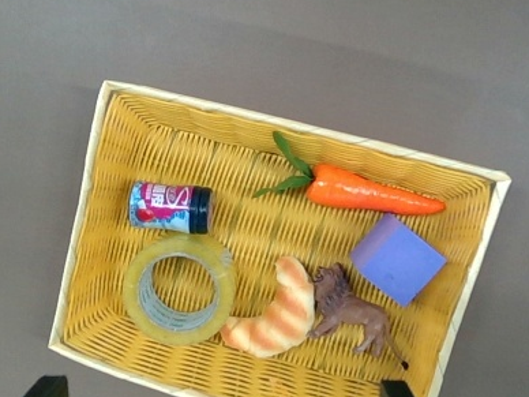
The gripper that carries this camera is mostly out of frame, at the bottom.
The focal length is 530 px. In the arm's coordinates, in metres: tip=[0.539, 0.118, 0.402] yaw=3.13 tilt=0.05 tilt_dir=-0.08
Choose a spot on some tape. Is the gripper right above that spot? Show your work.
Tape: at (176, 328)
Where the gripper would land: (269, 213)
Offset right in the image ~ -0.095 m
Offset up in the image ~ -0.111 m
Image right, in the arm's axes = (cos(yaw), sin(yaw)) = (cos(3.13), sin(3.13)) = (-1.000, 0.012)
Image up, in the arm's axes = (-sin(yaw), cos(yaw)) = (-0.012, -1.000)
Move = offset right * image right + offset up * image up = -0.095 * (-1.000, 0.012) + (-0.111) * (-0.012, -1.000) = (0.096, 0.110) m
Target = tip + move = (0.539, 0.118) + (0.096, 0.110) = (0.635, 0.228) m
Distance to move = sqrt(0.096**2 + 0.110**2) = 0.146 m
Lined up (within 0.02 m)? 0.146 >= 0.02, so no
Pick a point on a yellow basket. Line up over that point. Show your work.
Yellow basket: at (153, 135)
Where the gripper would land: (269, 213)
Offset right in the image ~ -0.120 m
Offset up in the image ~ 0.085 m
Image right, in the arm's axes = (cos(yaw), sin(yaw)) = (cos(3.13), sin(3.13)) = (-1.000, 0.012)
Image up, in the arm's axes = (-sin(yaw), cos(yaw)) = (-0.012, -1.000)
Move = offset right * image right + offset up * image up = -0.120 * (-1.000, 0.012) + 0.085 * (-0.012, -1.000) = (0.119, -0.086) m
Target = tip + move = (0.539, 0.118) + (0.119, -0.086) = (0.658, 0.032) m
Distance to move = sqrt(0.119**2 + (-0.086)**2) = 0.147 m
Lined up before moving (within 0.02 m)? 0.147 >= 0.02, so no
